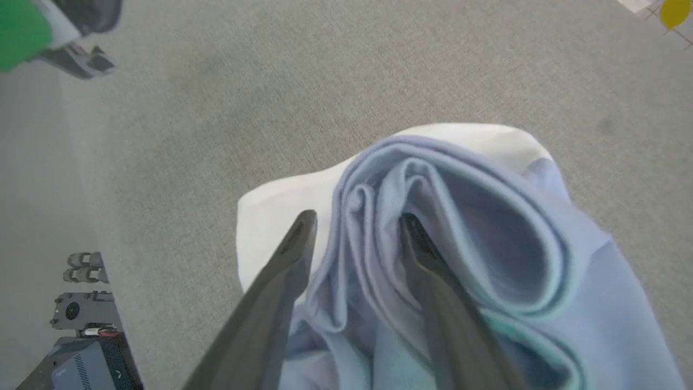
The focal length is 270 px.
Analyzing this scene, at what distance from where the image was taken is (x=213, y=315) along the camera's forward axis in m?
0.154

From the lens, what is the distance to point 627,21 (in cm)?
20.1

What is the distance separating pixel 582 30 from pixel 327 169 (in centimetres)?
22.2

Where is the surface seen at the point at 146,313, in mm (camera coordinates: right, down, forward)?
(-125, 74, 163)

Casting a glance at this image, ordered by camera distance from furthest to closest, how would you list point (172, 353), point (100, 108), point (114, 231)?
point (100, 108) > point (114, 231) > point (172, 353)

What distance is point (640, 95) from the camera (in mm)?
173

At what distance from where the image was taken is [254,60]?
0.198 metres

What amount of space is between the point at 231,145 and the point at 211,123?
25 mm

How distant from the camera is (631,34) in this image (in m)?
0.195

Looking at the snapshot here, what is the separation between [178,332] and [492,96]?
0.804 ft

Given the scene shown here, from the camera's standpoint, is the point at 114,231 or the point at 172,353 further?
the point at 114,231

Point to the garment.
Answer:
(487, 227)

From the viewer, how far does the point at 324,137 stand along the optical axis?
17.2cm

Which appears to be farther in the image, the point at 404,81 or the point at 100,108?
the point at 100,108

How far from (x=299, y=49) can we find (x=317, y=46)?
14 millimetres

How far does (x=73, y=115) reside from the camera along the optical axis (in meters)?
0.222

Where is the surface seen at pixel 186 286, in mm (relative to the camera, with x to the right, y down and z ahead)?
(-98, 56, 161)

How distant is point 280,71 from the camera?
0.193 m
